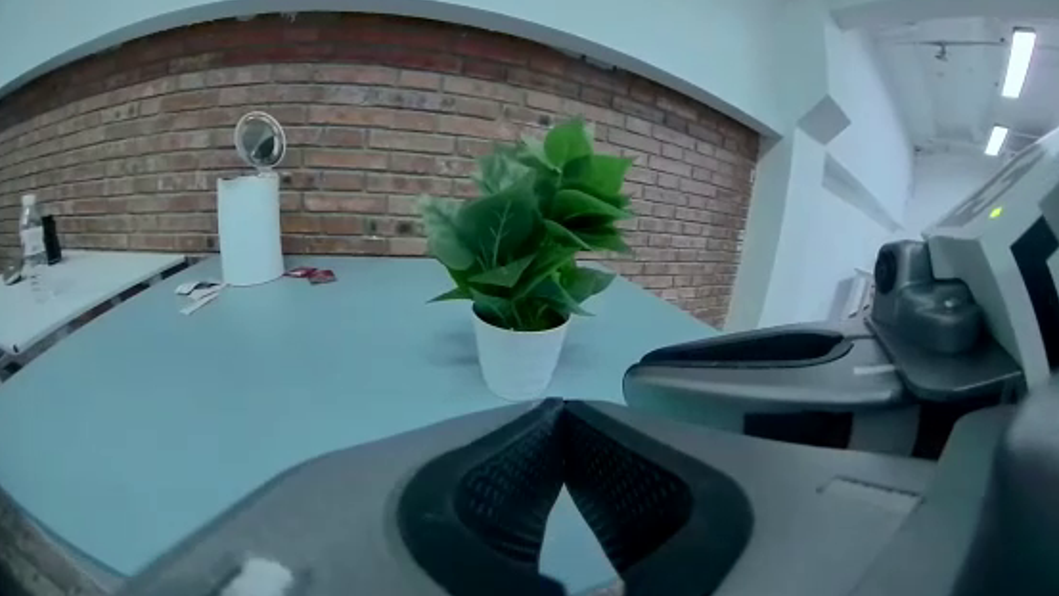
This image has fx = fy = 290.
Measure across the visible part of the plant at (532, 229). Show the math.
True size ~ 18.1 cm
Opposite edges: (519, 143), (548, 328)
Size in pixels = sqrt((548 - 519)**2 + (328 - 143)**2) = 187 px
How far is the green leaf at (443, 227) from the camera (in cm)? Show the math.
True size ~ 6.2 cm
Opposite edges: (434, 197), (456, 269)
Size in pixels = sqrt((456 - 434)**2 + (269 - 197)**2) = 75 px
Depth = focal length * true size / size in pixels = 290 * 6.2 / 75 = 24.0 cm
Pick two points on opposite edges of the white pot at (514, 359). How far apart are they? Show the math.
True size ~ 7.8 cm
Opposite edges: (479, 354), (555, 362)
Size in pixels = sqrt((555 - 479)**2 + (362 - 354)**2) = 76 px
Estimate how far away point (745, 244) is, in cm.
129.9
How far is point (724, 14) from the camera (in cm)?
79.5
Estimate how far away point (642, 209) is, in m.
1.023
